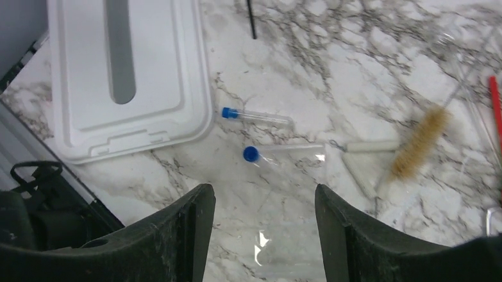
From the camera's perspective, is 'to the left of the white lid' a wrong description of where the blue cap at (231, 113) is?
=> yes
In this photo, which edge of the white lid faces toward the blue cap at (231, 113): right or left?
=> right
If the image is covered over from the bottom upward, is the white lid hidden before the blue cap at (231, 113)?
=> no
